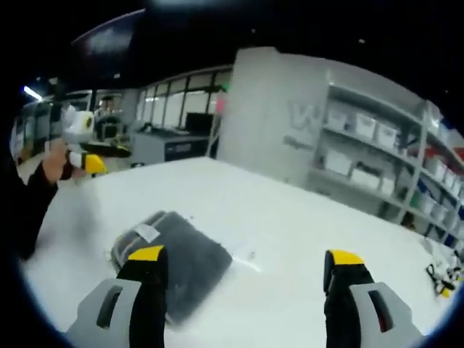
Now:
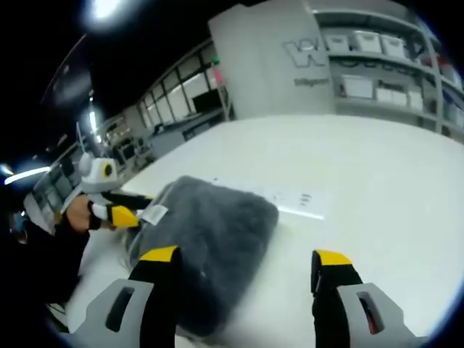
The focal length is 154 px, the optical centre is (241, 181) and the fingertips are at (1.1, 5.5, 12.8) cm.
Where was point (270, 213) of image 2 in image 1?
[227, 260]
